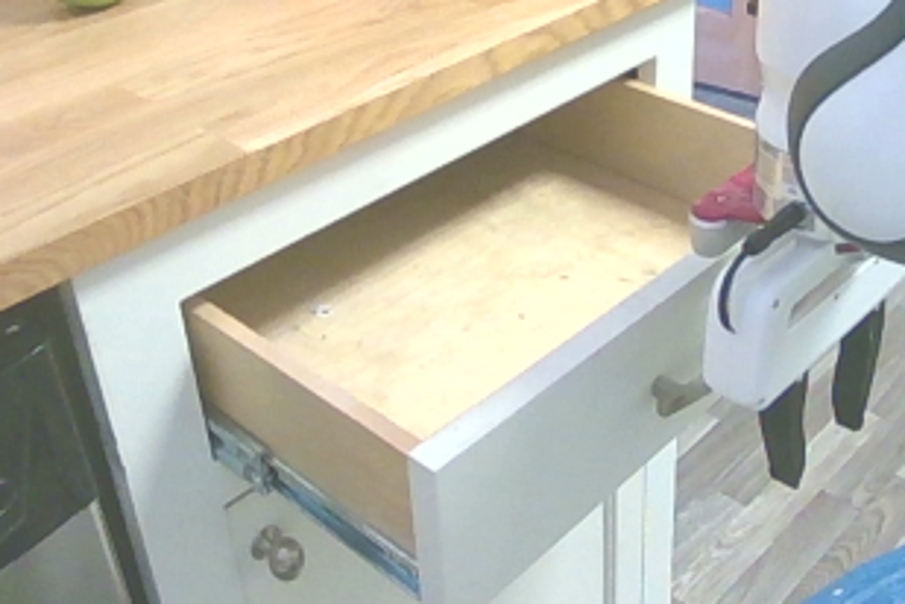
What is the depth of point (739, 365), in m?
0.579
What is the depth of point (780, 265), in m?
0.579
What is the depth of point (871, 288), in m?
0.654
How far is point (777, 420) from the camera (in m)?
0.646
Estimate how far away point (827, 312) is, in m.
0.620
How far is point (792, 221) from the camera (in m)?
0.590
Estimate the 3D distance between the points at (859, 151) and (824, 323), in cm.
19.9
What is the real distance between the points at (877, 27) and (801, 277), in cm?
18.0
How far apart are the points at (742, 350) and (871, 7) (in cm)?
17.9
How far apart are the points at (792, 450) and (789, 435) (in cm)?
1.2
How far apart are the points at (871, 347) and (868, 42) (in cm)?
30.3
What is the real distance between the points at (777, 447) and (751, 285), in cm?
14.0
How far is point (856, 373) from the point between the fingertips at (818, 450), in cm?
5.2
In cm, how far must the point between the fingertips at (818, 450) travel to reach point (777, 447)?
5.6
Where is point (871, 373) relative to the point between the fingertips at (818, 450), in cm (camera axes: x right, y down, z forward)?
3.3, -4.6, 0.2
